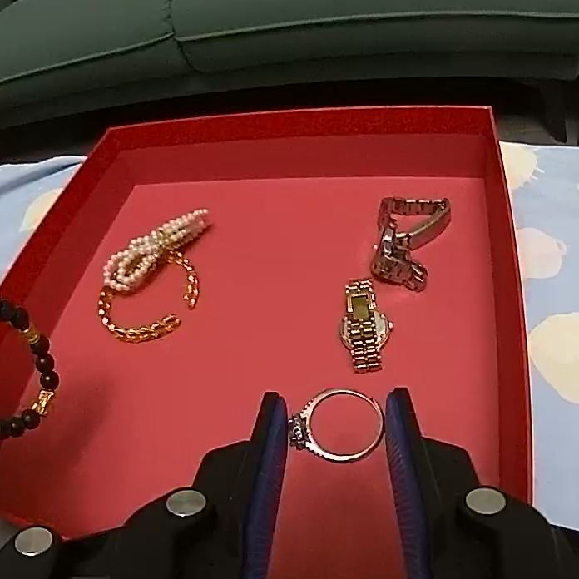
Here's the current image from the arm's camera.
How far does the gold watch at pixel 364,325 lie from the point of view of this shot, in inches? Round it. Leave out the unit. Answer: 9
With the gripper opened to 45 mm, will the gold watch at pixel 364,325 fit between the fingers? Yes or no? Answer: yes
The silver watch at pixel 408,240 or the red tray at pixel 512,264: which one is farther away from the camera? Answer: silver watch
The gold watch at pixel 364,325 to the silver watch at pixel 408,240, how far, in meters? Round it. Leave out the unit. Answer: 0.06
